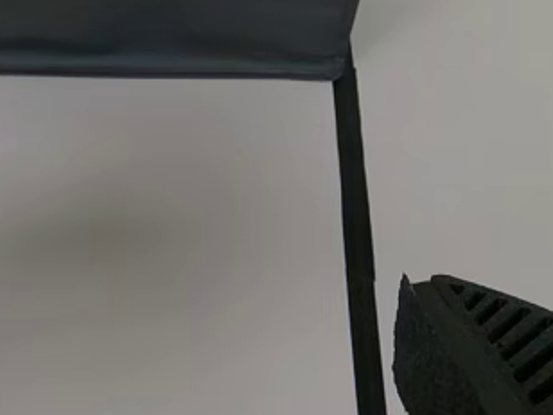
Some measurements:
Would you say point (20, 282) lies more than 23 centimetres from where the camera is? yes
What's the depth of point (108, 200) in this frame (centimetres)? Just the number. 48.4
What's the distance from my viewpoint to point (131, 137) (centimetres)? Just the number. 51.0
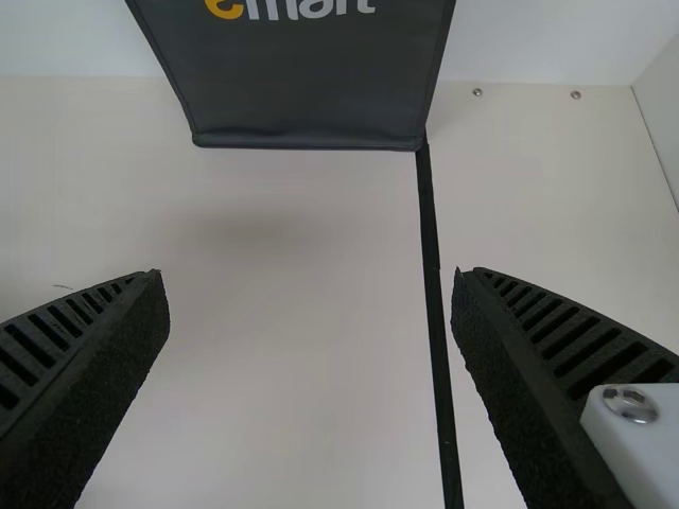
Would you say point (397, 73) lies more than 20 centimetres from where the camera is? yes
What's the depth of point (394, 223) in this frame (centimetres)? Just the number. 49.3
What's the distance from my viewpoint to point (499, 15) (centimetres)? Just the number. 50.2
